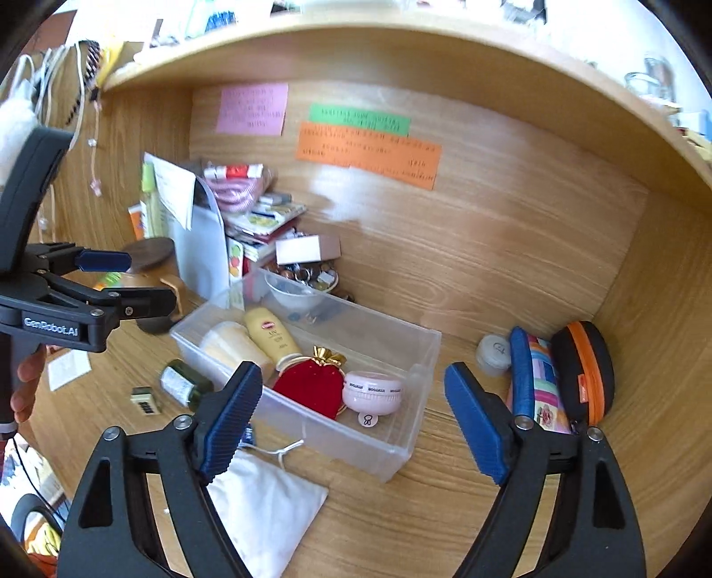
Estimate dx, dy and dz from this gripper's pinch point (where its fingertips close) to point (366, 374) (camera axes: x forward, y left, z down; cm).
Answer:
(14.3, -1.4, 4.4)

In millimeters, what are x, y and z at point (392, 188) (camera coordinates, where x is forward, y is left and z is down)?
(357, -56, -148)

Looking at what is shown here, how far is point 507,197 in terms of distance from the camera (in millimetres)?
302

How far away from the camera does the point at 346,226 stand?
1.343 ft

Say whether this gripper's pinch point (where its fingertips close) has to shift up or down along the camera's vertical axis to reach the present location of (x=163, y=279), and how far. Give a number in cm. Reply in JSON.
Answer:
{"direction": "up", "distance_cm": 5.6}

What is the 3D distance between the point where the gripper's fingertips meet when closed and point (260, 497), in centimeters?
14.0

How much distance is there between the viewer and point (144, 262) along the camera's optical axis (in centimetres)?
26.4

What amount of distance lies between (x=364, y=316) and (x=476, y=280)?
0.590 ft

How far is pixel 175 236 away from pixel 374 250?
0.33m

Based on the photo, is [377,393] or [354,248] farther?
[354,248]

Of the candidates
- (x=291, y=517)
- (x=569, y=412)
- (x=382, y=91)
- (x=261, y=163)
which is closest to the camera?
(x=291, y=517)

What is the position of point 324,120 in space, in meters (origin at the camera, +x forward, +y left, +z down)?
(0.334, 0.039, -0.251)

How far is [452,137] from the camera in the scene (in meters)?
0.29

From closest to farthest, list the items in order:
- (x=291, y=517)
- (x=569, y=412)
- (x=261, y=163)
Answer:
(x=291, y=517) < (x=569, y=412) < (x=261, y=163)

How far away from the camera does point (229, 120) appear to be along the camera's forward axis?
0.38 m

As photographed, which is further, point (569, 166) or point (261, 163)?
point (261, 163)

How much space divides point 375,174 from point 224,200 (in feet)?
0.71

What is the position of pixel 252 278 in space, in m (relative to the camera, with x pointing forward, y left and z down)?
(0.358, 0.135, -0.023)

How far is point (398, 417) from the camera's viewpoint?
288 mm

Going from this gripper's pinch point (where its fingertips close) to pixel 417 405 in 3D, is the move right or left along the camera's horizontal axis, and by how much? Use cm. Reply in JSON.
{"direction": "right", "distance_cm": 5.8}

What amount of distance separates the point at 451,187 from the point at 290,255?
240 millimetres

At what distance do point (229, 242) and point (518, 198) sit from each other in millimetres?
397

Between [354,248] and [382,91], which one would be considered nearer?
[382,91]

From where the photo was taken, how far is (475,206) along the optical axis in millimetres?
326

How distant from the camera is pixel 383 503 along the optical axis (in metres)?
0.21

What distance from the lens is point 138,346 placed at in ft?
0.97

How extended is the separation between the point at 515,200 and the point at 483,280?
4.97 inches
